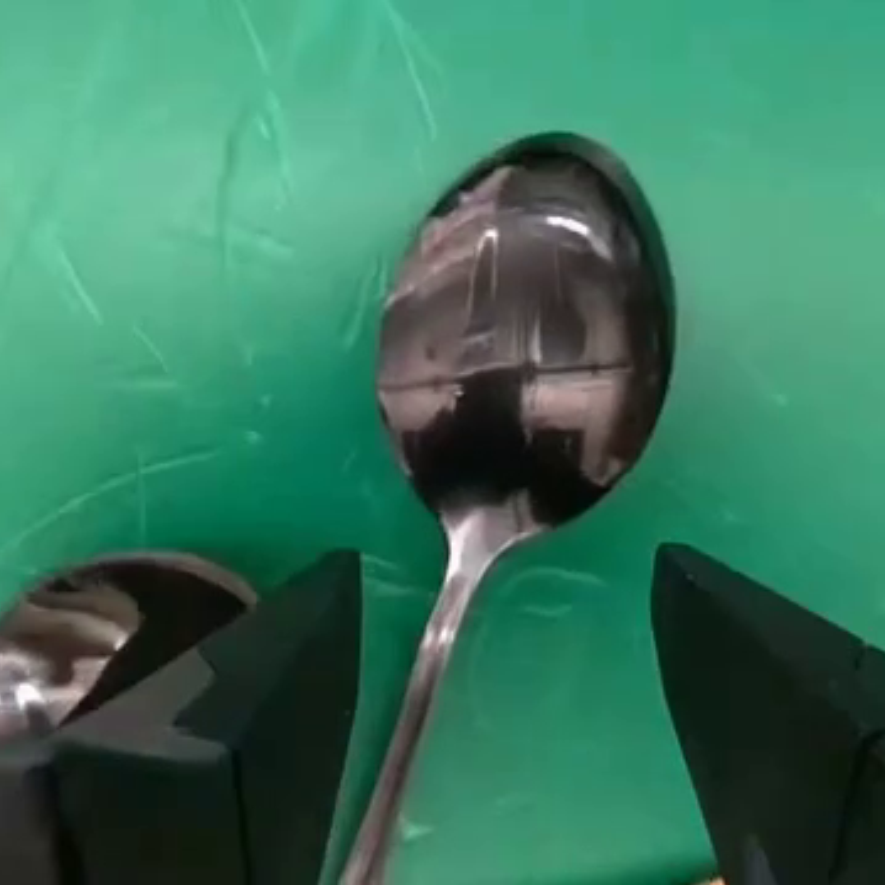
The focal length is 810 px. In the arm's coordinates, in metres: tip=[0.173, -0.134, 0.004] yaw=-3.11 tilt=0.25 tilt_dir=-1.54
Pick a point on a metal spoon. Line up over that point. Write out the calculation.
Metal spoon: at (513, 348)
Where the gripper would land: (498, 576)
Offset right in the picture ≈ 0.001 m
Offset up in the picture ≈ 0.032 m
Picture right, in the arm's axes = (cos(yaw), sin(yaw)) = (cos(-3.11), sin(-3.11)) = (-1.000, -0.032)
Picture up, in the arm's axes = (-sin(yaw), cos(yaw)) = (0.032, -1.000)
Move = offset right · picture right + offset up · picture up = 0.001 · (-1.000, -0.032) + 0.032 · (0.032, -1.000) = (0.000, -0.032) m
New position = tip + move = (0.173, -0.134) + (0.000, -0.032) = (0.173, -0.166) m
Length of the move = √(0.000² + (-0.032)²) = 0.032 m
Lined up before the move (within 0.02 m)? 0.032 ≥ 0.02, so no
